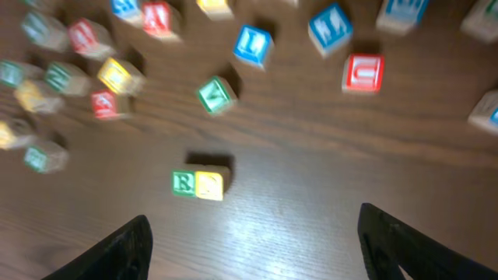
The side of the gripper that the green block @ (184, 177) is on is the left.
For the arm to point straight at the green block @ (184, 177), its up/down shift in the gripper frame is 87 millimetres down.
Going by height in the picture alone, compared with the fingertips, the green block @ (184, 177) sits higher.
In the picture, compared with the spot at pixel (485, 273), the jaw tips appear higher.
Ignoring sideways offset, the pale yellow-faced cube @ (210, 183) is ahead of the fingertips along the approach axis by 161 millimetres.
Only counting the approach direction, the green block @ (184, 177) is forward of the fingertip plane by 169 millimetres.
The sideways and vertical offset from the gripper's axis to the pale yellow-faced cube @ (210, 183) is 41 millimetres to the left and 89 millimetres down.
